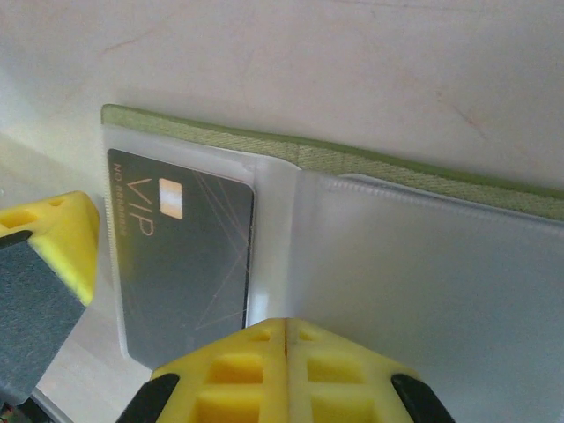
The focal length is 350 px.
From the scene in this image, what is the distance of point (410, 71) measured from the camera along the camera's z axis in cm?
7.2

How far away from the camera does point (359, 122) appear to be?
0.080 m

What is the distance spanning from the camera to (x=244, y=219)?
0.095 metres

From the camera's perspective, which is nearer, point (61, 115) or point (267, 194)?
point (267, 194)

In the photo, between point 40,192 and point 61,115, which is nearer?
point 61,115

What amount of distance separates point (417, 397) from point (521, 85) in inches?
2.31

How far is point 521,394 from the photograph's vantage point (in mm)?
78

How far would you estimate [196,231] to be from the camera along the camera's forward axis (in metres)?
0.104

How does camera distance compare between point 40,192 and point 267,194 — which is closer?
point 267,194

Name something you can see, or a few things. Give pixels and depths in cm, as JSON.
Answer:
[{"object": "black card", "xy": [181, 256], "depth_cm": 11.0}, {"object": "holder", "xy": [352, 160], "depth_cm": 8.3}]

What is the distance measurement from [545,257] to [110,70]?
134mm

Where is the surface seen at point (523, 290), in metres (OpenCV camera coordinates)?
(0.051, 0.016, 0.071)

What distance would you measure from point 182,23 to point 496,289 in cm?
10.4

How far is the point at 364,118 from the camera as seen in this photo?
7.9cm

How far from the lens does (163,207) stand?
10.8cm

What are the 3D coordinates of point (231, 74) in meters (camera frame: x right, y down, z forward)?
(-0.013, -0.037, 0.094)

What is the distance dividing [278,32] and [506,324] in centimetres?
8.5

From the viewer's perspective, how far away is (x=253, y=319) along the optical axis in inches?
4.13
